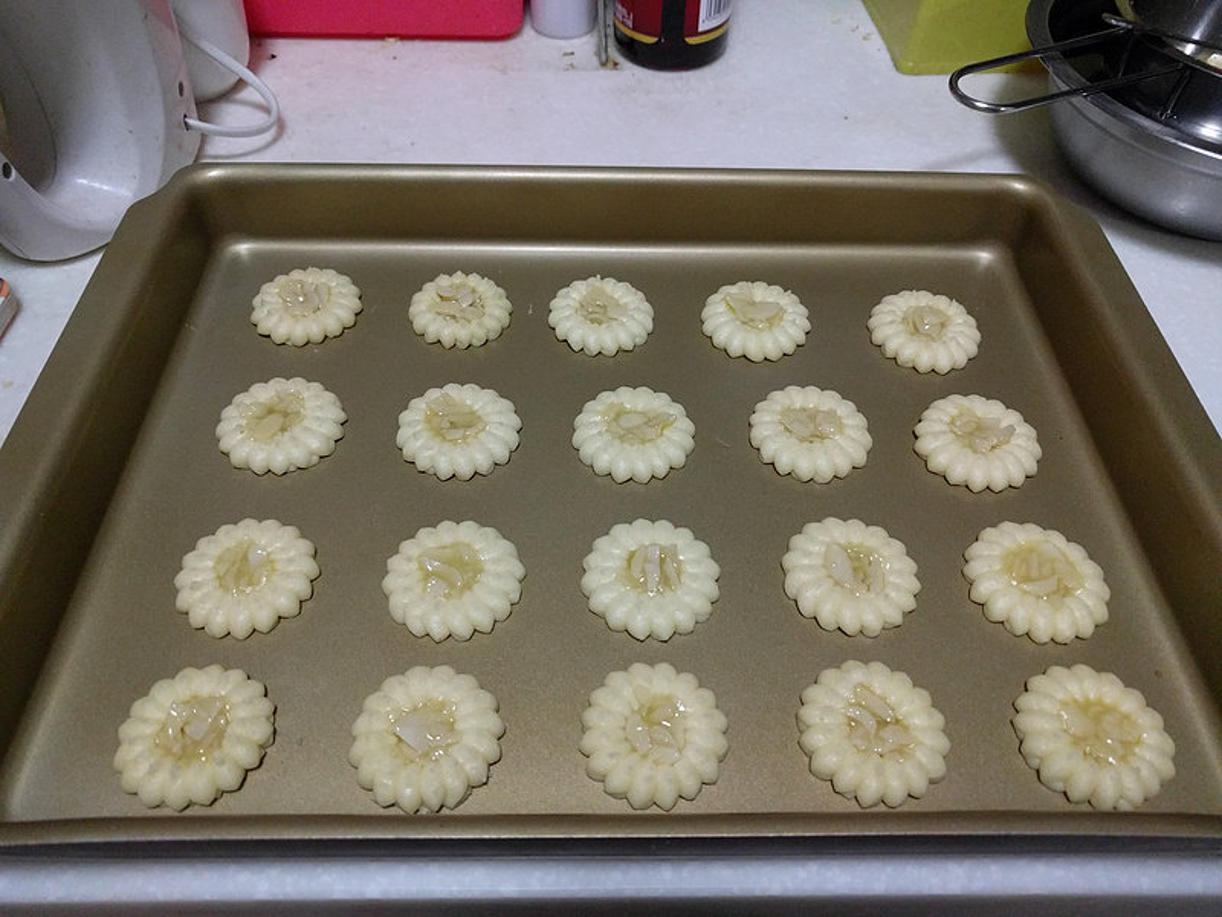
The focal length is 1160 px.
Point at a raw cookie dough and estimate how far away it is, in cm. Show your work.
Location: (194, 737)
Opposite edges: (122, 784), (266, 691)
Size in pixels = √((266 − 122)² + (784 − 691)²) = 171 px
True size ≈ 5.4 cm
Distance = focal length × true size / size in pixels = 1160 × 5.4 / 171 = 36.6 cm
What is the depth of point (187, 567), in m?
0.399
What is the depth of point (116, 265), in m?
0.425
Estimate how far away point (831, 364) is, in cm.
46.6
